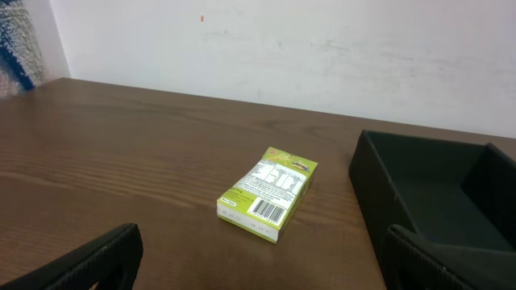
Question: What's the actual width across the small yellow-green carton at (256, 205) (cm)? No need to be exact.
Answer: 7 centimeters

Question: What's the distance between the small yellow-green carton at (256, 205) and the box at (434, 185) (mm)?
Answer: 298 millimeters

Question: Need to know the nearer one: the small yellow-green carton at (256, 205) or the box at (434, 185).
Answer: The small yellow-green carton

